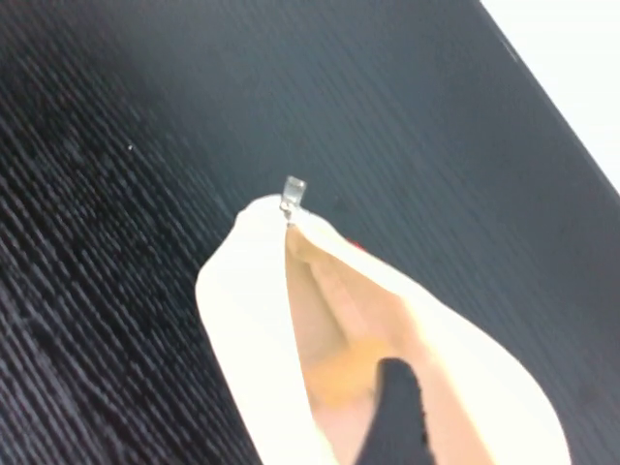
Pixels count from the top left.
The depth of point [482, 146] is 0.326 meters.
As far as I can tell, point [144, 357] is 0.276 meters from the camera.
The z-distance from the camera to point [561, 153] is 0.334 meters.
The 3D distance between point [495, 291] and point [144, 357] comes to 0.181 meters.
In camera coordinates, point [495, 291] has a depth of 0.312 meters.
